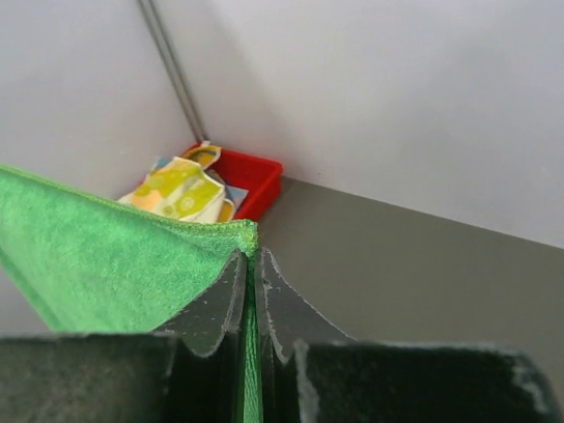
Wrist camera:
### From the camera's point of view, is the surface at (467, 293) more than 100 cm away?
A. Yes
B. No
B

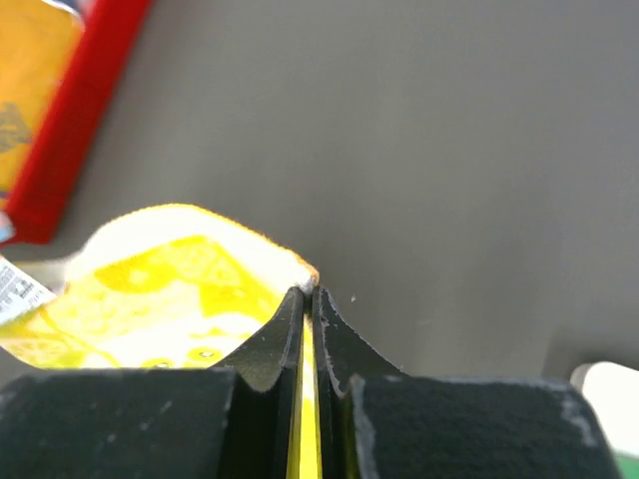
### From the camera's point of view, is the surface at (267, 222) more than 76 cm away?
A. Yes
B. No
B

